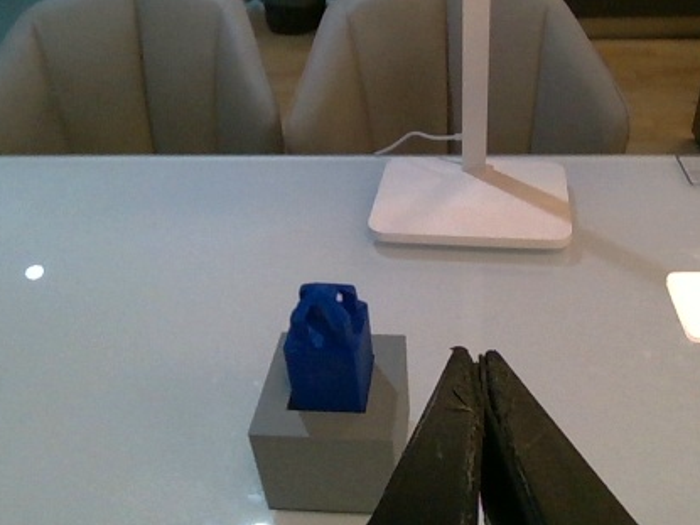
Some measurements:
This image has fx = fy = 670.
* **the point at <365, 191> depth estimate:** 83.0 centimeters
* **depth diff the point at <417, 193> - the point at <614, 272>:** 11.1 centimeters
* **the point at <27, 16> ↔ the point at <510, 188> distance:** 74.3 centimeters
* **the point at <510, 188> or the point at <27, 16> farther away:** The point at <27, 16>
* **sensor-to-point at <486, 242> distance:** 68.7 centimeters
* **point-to-point distance the point at <365, 191>–the point at <417, 193>:** 8.9 centimeters
* **the point at <398, 186> camera distance:** 77.6 centimeters
* **measured distance the point at <398, 186> to the point at <614, 272>:** 26.2 centimeters
